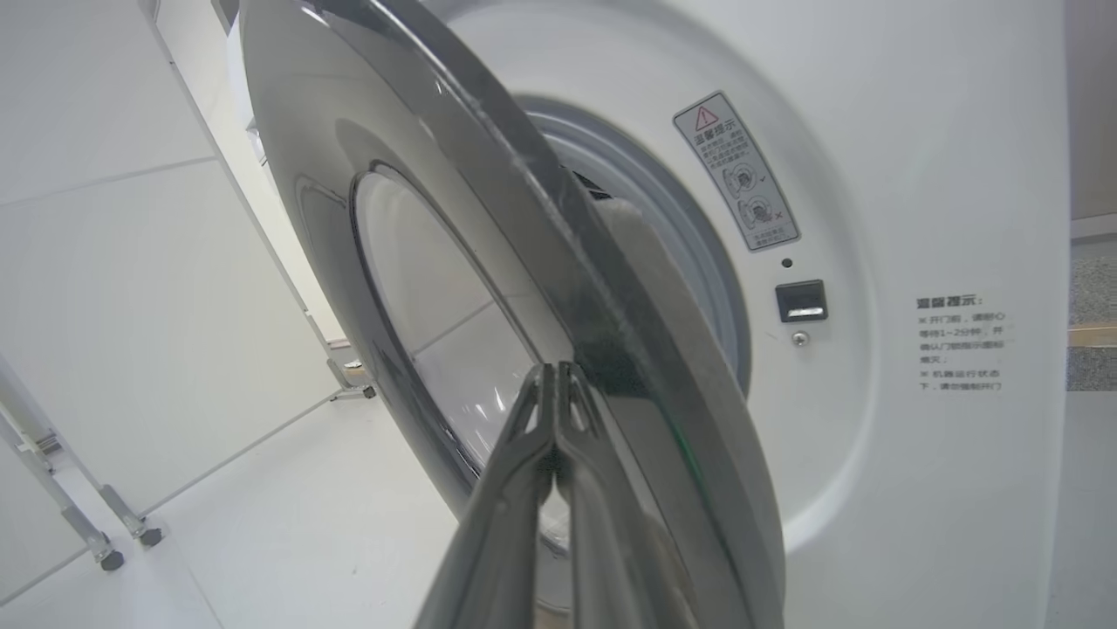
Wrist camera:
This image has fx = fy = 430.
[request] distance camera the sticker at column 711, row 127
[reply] 21.7 cm.
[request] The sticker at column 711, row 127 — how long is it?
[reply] 8.4 cm.
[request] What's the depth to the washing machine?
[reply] 23.2 cm.
